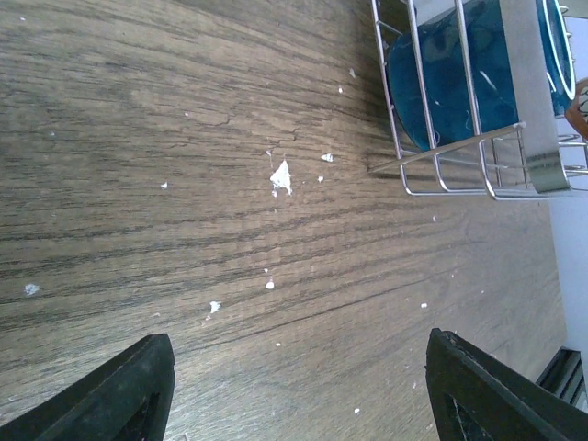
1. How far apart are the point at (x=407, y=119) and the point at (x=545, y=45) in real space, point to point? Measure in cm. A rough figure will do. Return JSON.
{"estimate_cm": 8}
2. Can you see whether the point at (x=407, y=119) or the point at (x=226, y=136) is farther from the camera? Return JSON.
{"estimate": "point at (x=407, y=119)"}
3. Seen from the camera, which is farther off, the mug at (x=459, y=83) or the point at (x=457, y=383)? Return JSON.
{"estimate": "mug at (x=459, y=83)"}
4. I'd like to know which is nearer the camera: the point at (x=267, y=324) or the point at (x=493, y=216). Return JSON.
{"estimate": "point at (x=267, y=324)"}
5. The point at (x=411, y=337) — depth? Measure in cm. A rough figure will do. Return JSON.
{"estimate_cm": 27}
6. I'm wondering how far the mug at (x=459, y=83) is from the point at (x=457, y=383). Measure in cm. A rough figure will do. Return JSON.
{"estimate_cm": 19}
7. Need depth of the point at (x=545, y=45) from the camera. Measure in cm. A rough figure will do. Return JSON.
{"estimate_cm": 18}
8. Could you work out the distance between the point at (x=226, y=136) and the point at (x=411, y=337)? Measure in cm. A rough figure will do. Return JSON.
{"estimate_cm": 20}
